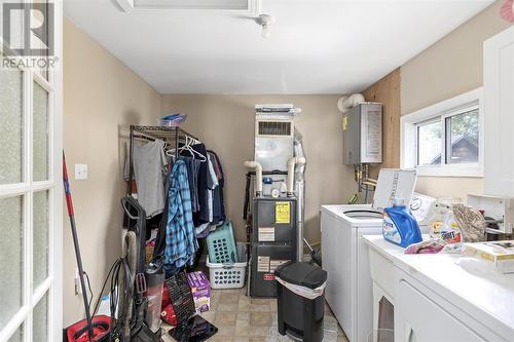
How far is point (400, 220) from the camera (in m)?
1.313
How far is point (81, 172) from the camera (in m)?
1.758
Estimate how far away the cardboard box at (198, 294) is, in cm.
221.5
